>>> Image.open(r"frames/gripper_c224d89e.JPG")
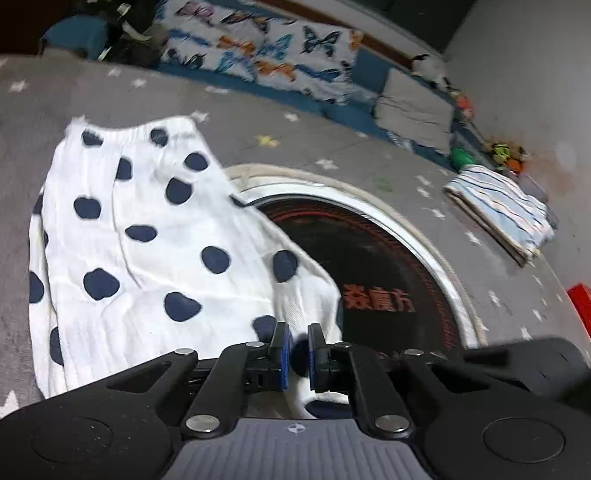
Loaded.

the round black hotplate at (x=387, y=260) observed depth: 298 millimeters
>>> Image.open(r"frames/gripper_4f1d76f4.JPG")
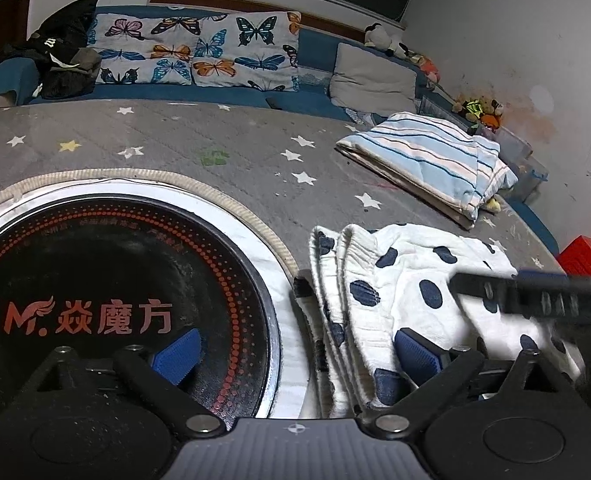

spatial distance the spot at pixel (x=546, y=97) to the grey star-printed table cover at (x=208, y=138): 1895 millimeters
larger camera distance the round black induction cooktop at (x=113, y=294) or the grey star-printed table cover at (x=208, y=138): the grey star-printed table cover
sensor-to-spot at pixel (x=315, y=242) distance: 187 millimeters
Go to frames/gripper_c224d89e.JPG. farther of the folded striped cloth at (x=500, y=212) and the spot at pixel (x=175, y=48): the spot at pixel (x=175, y=48)
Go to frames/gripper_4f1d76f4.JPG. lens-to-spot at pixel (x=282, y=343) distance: 186 millimeters
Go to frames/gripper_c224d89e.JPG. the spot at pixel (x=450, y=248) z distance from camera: 368 millimeters
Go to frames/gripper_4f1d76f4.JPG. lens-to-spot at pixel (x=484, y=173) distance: 361 millimeters
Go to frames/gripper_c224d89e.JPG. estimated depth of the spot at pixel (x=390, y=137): 1721 millimeters
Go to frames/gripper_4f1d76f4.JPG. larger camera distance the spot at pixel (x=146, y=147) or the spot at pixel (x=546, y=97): the spot at pixel (x=546, y=97)
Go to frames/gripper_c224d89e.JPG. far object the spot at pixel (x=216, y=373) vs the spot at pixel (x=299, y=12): the spot at pixel (x=299, y=12)
